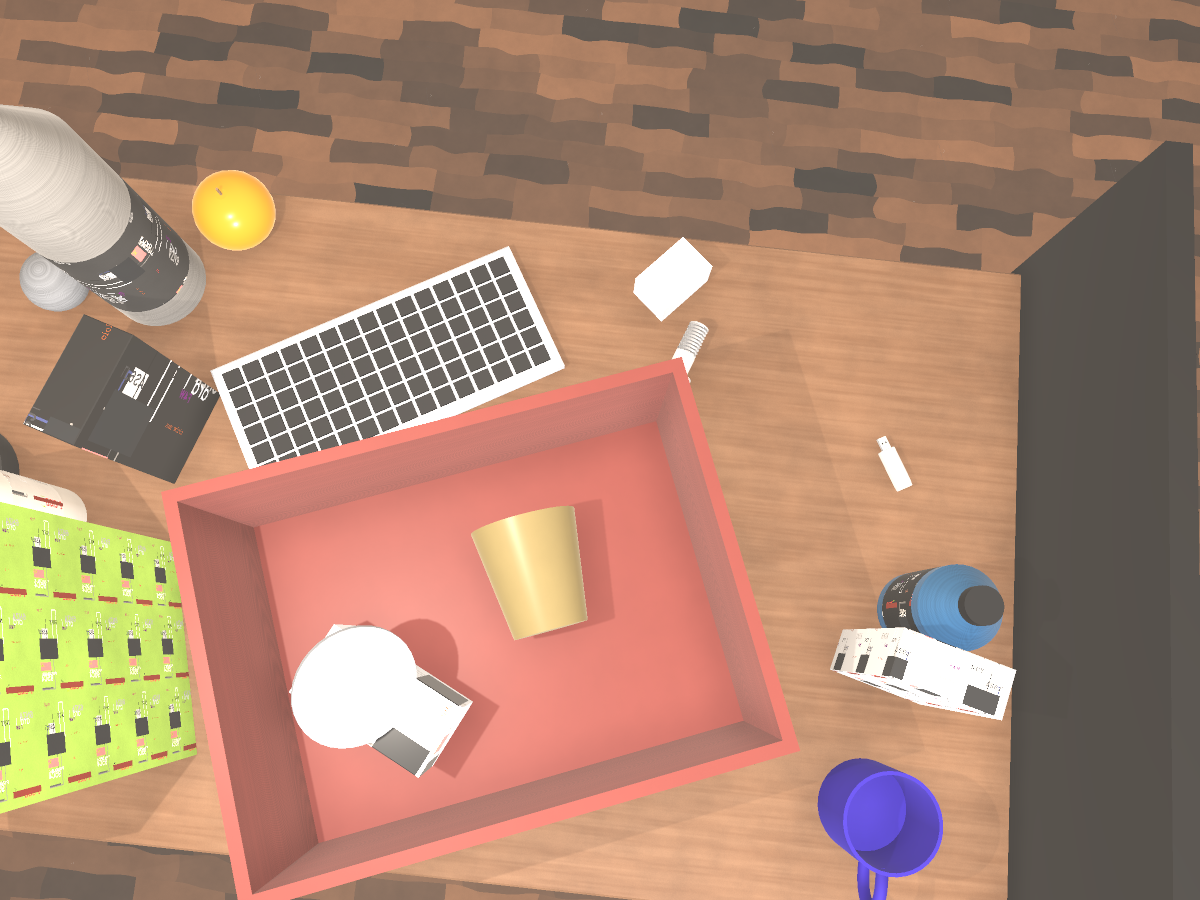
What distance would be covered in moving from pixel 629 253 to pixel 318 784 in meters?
0.561

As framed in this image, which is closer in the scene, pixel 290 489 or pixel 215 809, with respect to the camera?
pixel 290 489

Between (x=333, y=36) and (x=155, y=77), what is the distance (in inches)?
13.28

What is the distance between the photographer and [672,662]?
2.782ft

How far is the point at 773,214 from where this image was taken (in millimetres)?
1746

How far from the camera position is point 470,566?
0.861 metres

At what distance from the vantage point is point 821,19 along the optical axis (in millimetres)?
1826

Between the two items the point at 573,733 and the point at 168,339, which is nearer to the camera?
the point at 573,733

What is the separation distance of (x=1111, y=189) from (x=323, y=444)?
2.306 ft

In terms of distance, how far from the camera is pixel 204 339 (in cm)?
90.1

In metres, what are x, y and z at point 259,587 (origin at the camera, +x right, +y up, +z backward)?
(-0.299, -0.121, -0.836)

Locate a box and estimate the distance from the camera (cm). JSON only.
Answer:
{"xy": [123, 401], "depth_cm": 73.9}

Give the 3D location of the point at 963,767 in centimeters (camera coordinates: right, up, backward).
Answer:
(32.0, -27.9, -83.8)

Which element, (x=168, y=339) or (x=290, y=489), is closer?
(x=290, y=489)

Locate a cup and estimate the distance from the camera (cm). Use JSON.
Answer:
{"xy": [535, 569], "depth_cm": 77.7}

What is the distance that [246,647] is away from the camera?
0.764 m

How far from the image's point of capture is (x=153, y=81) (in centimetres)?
177.5

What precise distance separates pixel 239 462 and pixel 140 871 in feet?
3.254

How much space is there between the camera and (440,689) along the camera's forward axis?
0.787m
